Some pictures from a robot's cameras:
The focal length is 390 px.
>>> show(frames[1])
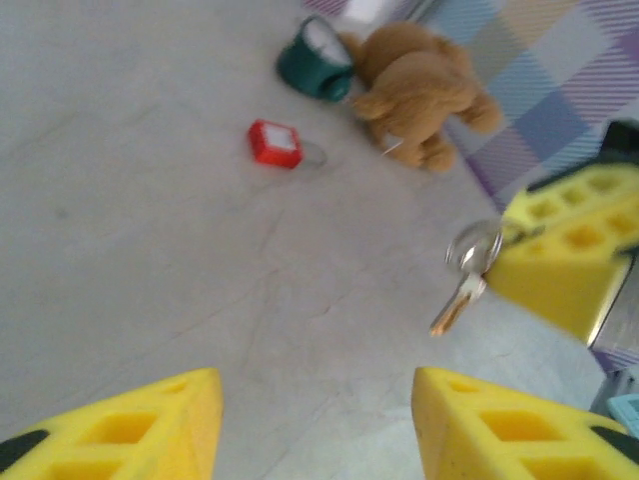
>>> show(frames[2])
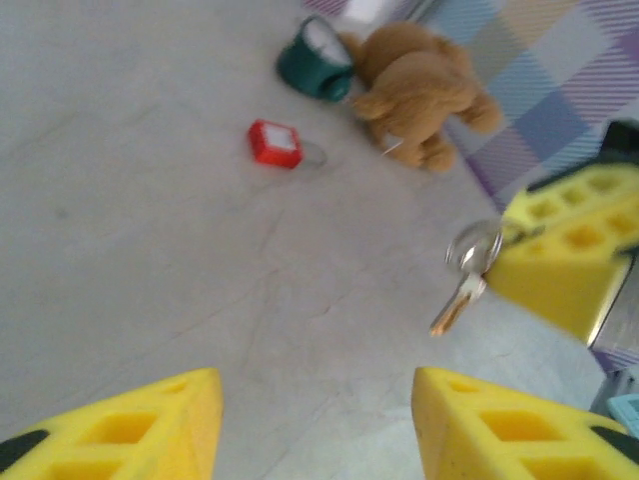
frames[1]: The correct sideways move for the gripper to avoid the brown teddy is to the left.
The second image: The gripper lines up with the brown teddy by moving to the right.
